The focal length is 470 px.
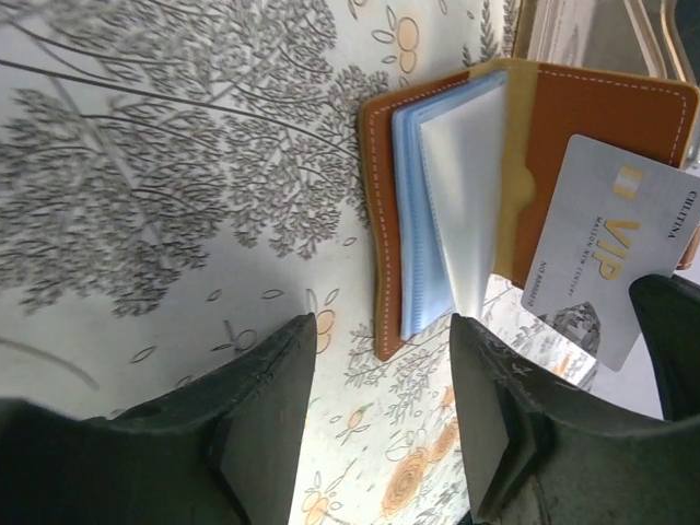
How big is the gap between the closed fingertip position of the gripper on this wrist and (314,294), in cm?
2.4

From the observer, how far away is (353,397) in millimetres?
190

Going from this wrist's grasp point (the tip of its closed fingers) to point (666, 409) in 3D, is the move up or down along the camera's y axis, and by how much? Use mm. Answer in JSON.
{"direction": "down", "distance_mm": 32}

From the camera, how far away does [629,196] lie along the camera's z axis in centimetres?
16.4

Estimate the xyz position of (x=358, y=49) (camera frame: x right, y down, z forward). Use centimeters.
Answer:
(0.3, -6.0, 13.3)

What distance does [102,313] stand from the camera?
10.4 cm

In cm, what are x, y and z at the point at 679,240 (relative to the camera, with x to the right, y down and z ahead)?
(11.5, -0.8, 15.4)

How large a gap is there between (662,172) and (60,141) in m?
0.172

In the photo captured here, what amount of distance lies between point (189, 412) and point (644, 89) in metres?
0.167

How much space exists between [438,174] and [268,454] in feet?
0.372

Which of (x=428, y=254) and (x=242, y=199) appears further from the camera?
(x=428, y=254)

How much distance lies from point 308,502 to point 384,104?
15.5cm

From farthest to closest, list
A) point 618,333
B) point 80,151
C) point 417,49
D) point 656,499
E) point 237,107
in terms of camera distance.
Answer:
point 618,333
point 417,49
point 237,107
point 80,151
point 656,499

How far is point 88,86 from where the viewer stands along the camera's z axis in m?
0.089

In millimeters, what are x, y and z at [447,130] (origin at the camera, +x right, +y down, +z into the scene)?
(35, -46, 164)

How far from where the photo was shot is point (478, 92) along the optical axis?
0.171 meters

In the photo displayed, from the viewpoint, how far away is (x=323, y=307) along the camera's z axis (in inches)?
6.22

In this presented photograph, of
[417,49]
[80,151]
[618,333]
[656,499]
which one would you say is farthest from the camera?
[618,333]

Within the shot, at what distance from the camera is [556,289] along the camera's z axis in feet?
0.659

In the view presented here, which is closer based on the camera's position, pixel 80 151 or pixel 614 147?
pixel 80 151

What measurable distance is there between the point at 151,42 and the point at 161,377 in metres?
0.076

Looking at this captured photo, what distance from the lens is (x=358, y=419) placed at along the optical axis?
198 millimetres

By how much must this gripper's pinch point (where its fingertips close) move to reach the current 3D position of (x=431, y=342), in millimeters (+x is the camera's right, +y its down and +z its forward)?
(29, 19, 78)

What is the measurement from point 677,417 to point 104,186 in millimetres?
186

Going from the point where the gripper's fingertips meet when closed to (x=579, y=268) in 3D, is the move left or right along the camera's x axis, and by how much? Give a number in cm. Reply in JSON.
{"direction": "right", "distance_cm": 8.5}

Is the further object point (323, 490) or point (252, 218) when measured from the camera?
point (323, 490)

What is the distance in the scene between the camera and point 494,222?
214 mm
